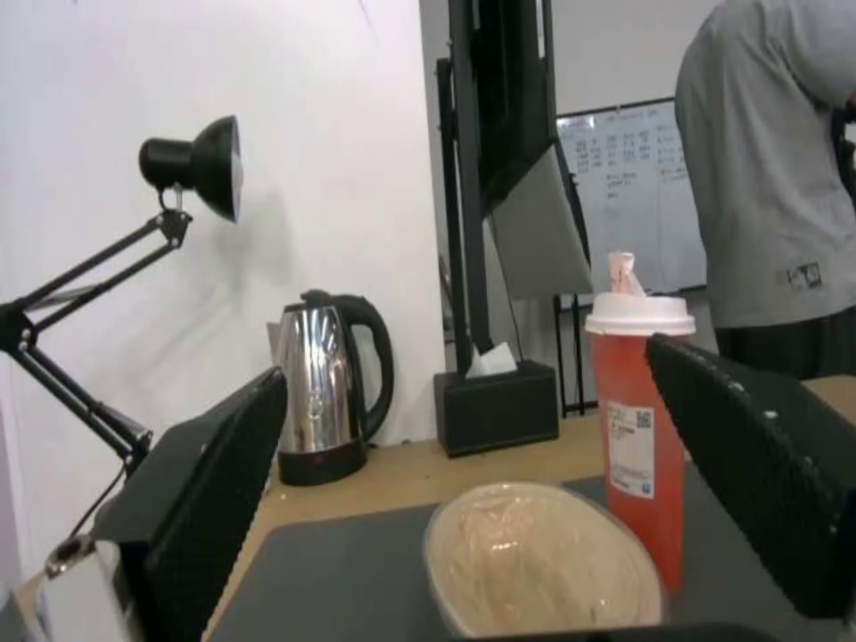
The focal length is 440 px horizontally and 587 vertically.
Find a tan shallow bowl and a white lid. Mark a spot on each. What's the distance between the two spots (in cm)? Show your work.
Tan shallow bowl: pixel (524, 558), depth ≈ 36.9 cm
White lid: pixel (620, 315), depth ≈ 35.1 cm
Offset across the image ≈ 17.2 cm
Depth offset = 36.9 − 35.1 = 1.8 cm
Total distance = √(offset across the image² + depth offset²) = √(17.2² + 1.8²) = 17.3 cm
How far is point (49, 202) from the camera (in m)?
0.806
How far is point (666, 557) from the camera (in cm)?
36.2
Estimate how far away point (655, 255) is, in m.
2.704
